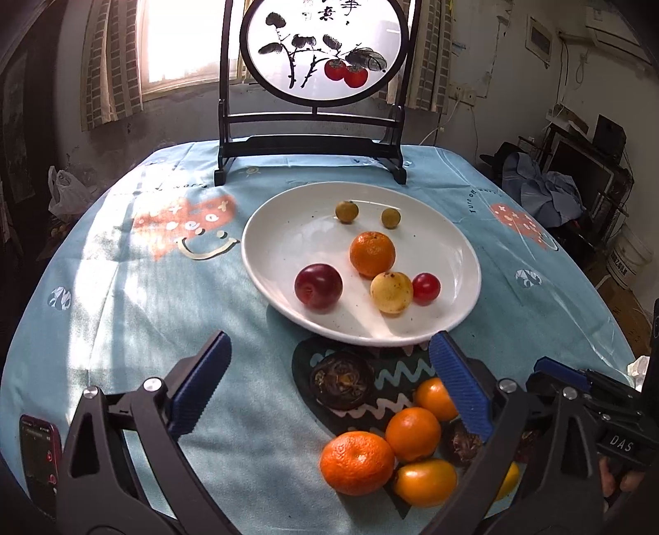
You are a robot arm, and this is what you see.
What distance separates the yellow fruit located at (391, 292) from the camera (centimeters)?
It's 20.4 cm away.
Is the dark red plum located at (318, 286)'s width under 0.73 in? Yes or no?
No
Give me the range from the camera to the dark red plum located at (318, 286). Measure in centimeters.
The dark red plum located at (318, 286) sits about 20.0 cm away.
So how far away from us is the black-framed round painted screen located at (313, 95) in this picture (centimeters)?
Its depth is about 39.7 cm.
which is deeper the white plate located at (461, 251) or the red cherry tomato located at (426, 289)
It's the white plate.
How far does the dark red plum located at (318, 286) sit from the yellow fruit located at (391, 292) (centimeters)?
Approximately 6.0 cm.
